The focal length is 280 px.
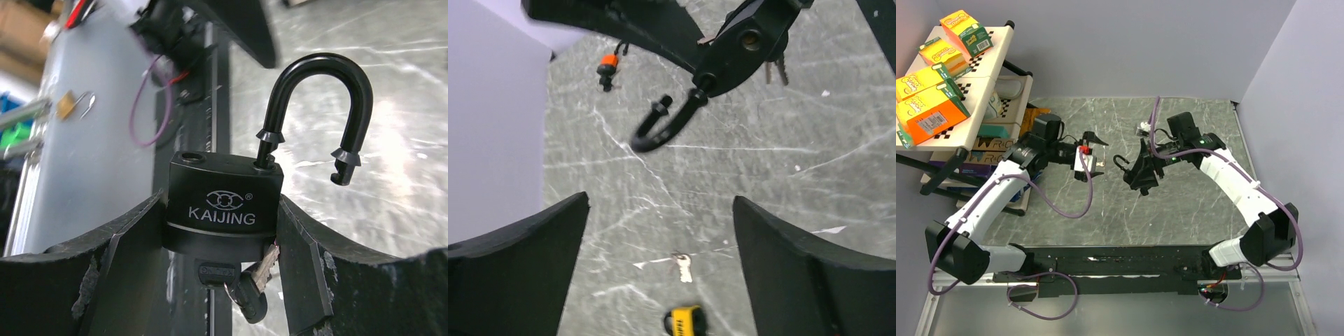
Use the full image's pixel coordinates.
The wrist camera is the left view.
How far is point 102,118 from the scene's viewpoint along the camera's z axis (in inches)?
24.64

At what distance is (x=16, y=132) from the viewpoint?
83.1 cm

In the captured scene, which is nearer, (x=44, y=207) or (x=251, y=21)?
(x=251, y=21)

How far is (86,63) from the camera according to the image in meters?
0.72

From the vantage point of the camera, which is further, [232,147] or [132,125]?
[132,125]

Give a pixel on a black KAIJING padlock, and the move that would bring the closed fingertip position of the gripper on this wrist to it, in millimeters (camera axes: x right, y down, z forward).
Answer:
(224,210), offset (3, 0, -33)

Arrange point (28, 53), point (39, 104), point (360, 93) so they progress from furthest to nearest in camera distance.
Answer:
point (28, 53) > point (39, 104) > point (360, 93)

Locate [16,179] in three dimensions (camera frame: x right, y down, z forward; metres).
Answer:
(-0.621, 0.038, 0.792)

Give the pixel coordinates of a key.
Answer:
(220, 269)

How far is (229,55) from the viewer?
51.0 cm

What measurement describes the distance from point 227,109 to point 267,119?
1.196 ft

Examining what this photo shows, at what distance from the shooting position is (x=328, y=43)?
422 mm

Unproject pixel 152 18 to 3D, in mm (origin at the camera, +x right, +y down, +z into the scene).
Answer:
(-116, -225, 415)

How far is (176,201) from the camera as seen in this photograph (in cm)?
13.3

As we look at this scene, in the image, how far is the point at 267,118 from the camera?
0.405 ft

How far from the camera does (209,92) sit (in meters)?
0.50

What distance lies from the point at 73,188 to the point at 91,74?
29.8 centimetres

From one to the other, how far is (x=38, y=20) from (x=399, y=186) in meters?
2.06

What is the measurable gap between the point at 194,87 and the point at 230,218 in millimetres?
446
